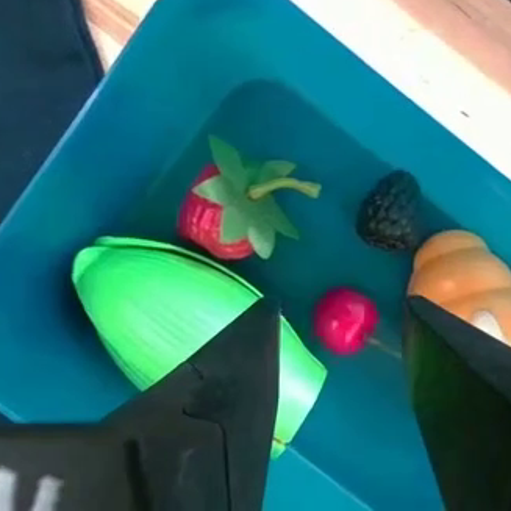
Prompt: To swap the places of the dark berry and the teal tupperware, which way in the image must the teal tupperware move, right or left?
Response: right

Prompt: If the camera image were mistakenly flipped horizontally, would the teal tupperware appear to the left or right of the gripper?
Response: right

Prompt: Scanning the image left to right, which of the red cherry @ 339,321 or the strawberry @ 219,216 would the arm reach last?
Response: the red cherry

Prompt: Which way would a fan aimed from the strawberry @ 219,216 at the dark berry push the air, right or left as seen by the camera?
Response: right

